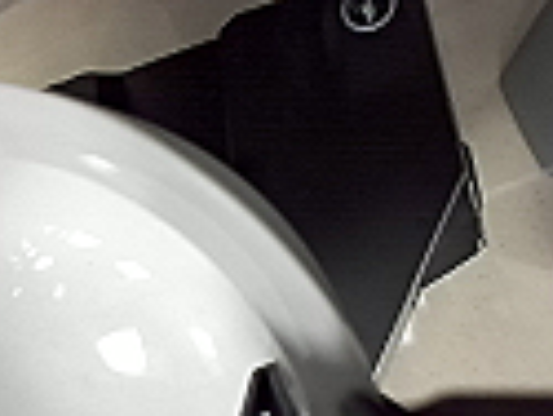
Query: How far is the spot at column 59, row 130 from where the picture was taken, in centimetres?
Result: Roughly 12.3 cm from the viewpoint.
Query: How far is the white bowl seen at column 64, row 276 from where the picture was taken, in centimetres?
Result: Roughly 16.2 cm from the viewpoint.
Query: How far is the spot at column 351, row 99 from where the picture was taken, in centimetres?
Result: Roughly 42.0 cm from the viewpoint.
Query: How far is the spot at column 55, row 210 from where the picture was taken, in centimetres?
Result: Roughly 15.7 cm from the viewpoint.
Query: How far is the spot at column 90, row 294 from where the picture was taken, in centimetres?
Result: Roughly 16.3 cm from the viewpoint.
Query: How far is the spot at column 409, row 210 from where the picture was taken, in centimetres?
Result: Roughly 38.5 cm from the viewpoint.
